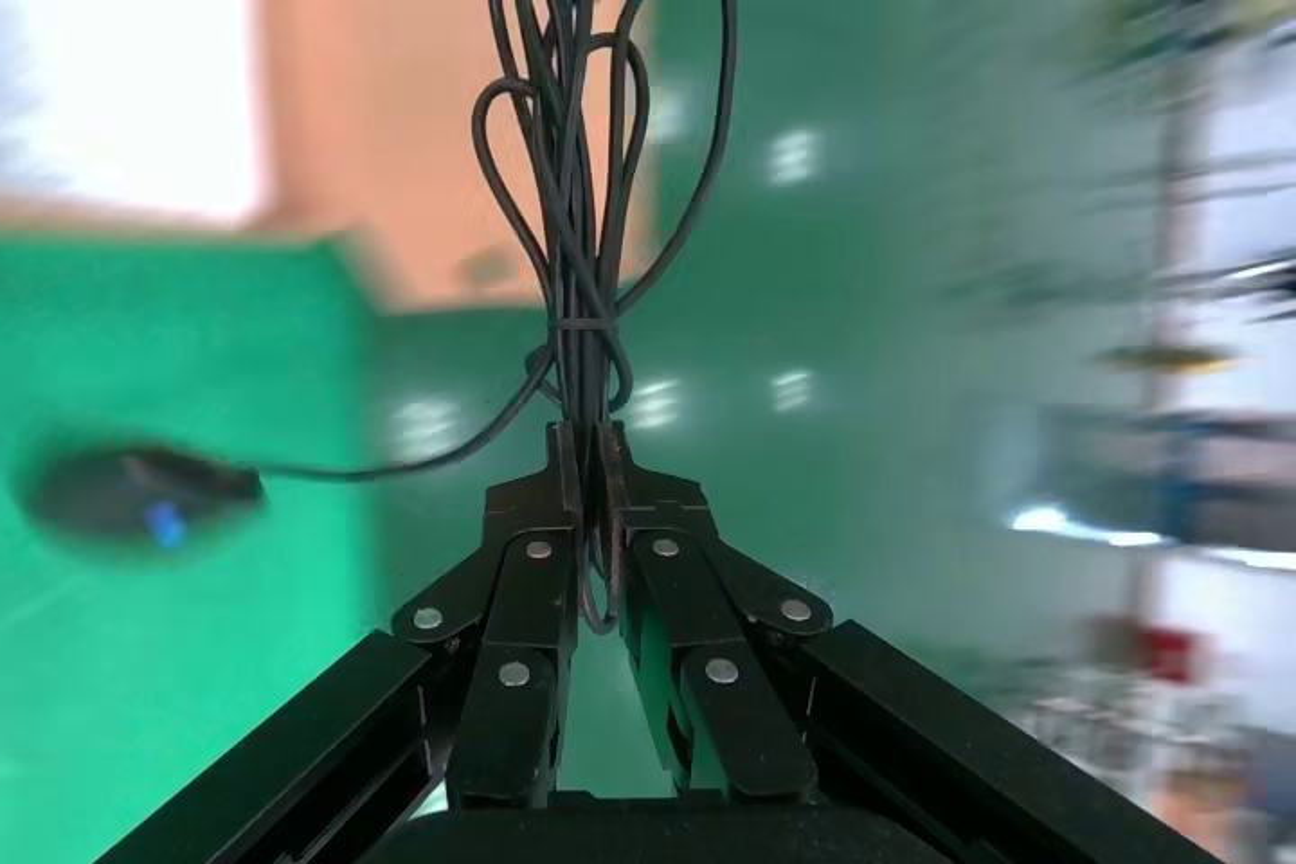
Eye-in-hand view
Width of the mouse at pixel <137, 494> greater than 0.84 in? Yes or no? yes
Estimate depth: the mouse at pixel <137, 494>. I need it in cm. 39.1
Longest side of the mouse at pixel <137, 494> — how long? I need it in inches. 4.3
